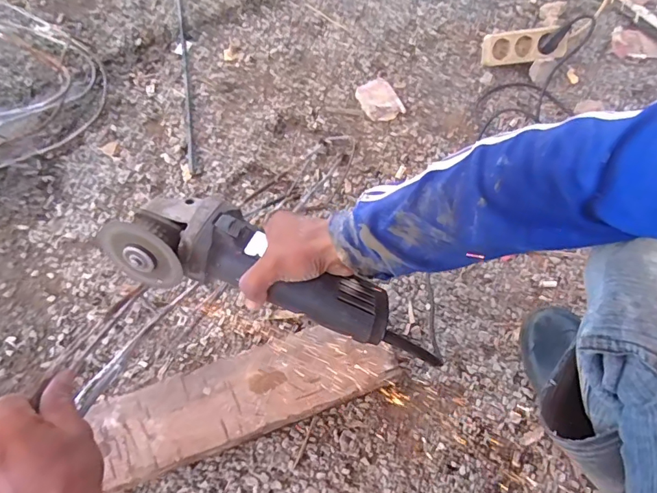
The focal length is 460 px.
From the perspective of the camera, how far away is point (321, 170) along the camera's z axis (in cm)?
78.7

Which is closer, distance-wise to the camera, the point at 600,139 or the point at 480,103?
the point at 600,139

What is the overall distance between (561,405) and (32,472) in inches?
14.99

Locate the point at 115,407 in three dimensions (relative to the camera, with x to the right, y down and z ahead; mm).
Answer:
(-247, 187, 556)

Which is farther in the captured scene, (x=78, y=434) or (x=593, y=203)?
(x=78, y=434)

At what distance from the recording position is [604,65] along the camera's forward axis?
0.90 metres

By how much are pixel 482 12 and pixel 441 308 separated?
2.218 feet

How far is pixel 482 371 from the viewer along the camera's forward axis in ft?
2.06

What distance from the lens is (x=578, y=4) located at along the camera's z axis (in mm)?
990

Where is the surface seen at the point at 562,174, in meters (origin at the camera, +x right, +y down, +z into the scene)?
(0.150, -0.046, 0.289)

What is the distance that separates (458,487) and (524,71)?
745mm

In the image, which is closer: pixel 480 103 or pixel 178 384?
pixel 178 384

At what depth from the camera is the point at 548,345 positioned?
1.953 ft

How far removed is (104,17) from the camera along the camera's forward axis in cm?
94.0

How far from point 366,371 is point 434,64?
24.53 inches

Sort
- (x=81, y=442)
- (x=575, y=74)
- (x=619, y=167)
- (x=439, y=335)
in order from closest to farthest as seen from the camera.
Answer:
(x=619, y=167) → (x=81, y=442) → (x=439, y=335) → (x=575, y=74)

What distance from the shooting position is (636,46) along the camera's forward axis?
0.90 metres

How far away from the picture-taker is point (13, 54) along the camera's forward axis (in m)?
0.89

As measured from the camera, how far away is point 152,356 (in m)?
0.64

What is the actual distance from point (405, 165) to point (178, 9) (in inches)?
22.24

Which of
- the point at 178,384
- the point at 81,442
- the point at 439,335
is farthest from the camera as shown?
the point at 439,335

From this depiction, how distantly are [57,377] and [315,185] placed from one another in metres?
0.48

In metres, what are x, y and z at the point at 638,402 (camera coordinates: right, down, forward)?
(0.191, 0.096, 0.274)
